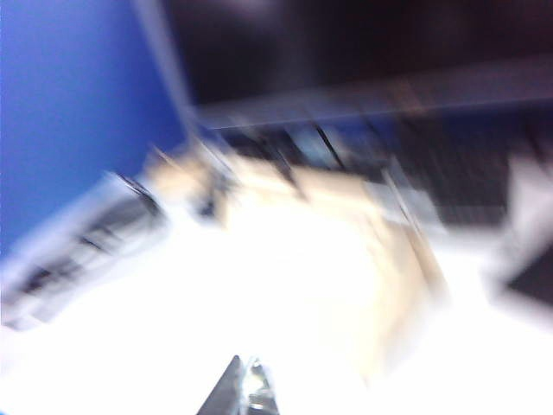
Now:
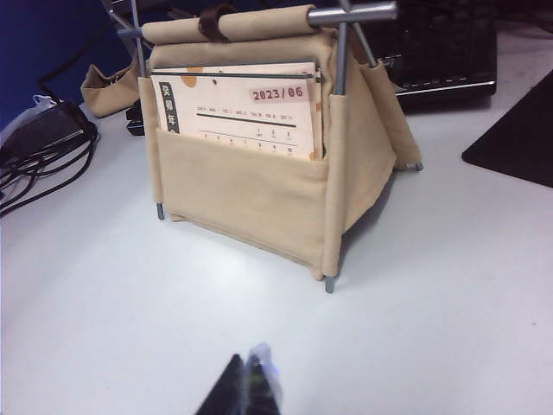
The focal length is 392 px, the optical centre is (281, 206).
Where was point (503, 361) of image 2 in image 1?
out of view
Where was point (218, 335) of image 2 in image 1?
out of view
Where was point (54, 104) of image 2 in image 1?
[132, 187]
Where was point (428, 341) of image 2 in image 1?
out of view
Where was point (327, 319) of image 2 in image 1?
out of view
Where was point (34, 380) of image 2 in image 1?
out of view
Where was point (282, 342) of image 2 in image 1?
out of view
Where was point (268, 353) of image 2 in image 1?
out of view
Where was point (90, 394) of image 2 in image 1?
out of view
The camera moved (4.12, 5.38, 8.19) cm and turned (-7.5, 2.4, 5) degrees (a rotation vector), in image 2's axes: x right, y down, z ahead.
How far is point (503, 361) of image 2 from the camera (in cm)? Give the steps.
Match in image 1: out of view, so can't triangulate
Depth by eye ≈ 18.8 cm
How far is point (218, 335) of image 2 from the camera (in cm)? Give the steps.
Match in image 1: out of view, so can't triangulate
Depth by eye ≈ 24.7 cm
